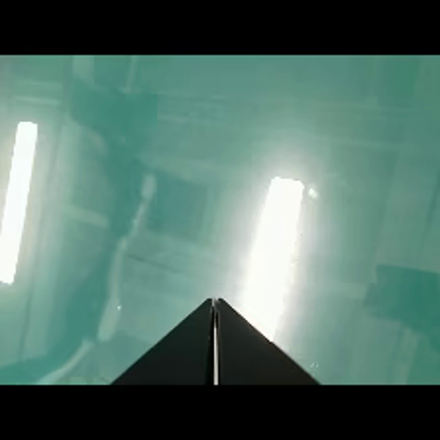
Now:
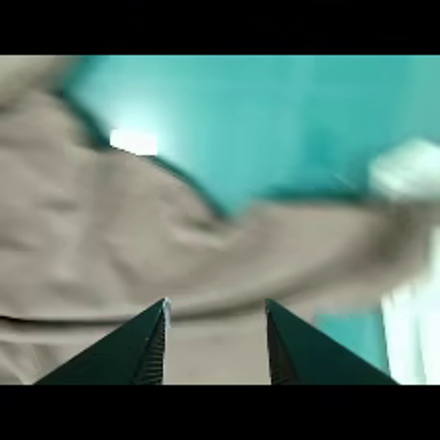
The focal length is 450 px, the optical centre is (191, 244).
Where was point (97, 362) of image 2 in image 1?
on the gripper
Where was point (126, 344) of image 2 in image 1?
on the gripper
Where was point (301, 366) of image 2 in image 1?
on the gripper
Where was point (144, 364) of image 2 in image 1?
on the gripper
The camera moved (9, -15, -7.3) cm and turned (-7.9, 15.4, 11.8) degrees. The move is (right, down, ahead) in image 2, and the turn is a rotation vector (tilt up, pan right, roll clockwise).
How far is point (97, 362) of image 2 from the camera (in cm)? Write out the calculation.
Match in image 1: it moves with the camera, so can't triangulate
Depth by eye ~ 11.5 cm
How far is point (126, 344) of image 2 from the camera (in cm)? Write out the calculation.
Match in image 1: it moves with the camera, so can't triangulate
Depth by eye ~ 12.7 cm
